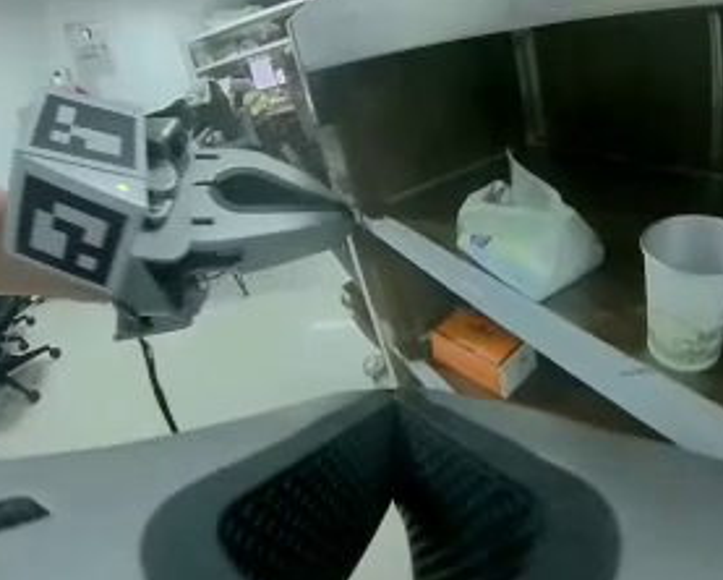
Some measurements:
Question: Point to any box.
Answer: <476, 356>

